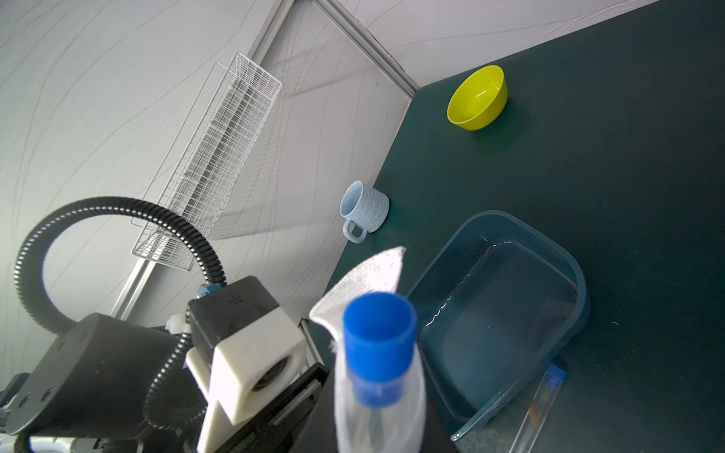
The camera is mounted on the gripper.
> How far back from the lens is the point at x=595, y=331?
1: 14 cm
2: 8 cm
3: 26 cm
3
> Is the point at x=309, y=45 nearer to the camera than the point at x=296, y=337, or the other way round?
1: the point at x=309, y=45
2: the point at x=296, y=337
2
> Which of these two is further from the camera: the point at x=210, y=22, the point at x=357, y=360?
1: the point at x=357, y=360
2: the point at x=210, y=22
2
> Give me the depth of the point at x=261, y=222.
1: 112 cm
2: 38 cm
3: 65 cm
3
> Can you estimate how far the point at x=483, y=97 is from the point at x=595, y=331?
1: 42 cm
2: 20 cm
1
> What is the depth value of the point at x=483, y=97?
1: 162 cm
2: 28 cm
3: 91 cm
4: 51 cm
4
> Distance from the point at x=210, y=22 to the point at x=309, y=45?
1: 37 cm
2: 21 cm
2
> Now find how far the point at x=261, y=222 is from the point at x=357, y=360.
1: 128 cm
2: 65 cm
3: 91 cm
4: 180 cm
2
